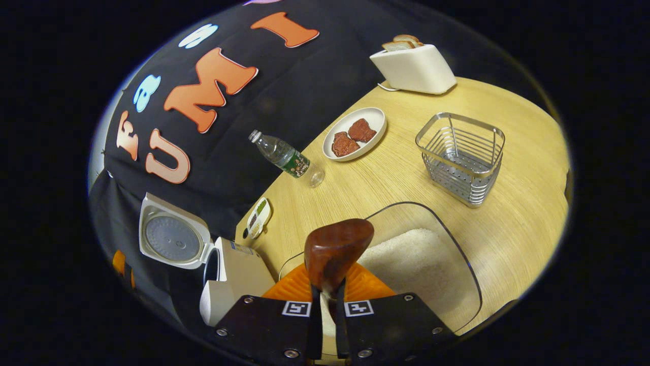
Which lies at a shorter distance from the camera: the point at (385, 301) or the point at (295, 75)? point at (385, 301)
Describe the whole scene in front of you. My gripper is holding a smooth reddish-brown object above a light wooden table. On the table are a wire basket, a white toaster with bread in it, a plate with two reddish-brown pieces of food and a clear plastic bottle, with an open-lidded white appliance at the left. Behind them is a black cloth with large colourful letters on it.
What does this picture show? It shows a fisheye view of a gripper holding a reddish-brown object over a wooden table set with a toaster, a plate of food, a bottle and a metal basket.
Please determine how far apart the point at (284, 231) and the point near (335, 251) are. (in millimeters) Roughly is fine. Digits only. 398
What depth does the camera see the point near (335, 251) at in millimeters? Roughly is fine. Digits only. 74
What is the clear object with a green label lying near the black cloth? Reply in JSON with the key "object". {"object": "plastic bottle"}
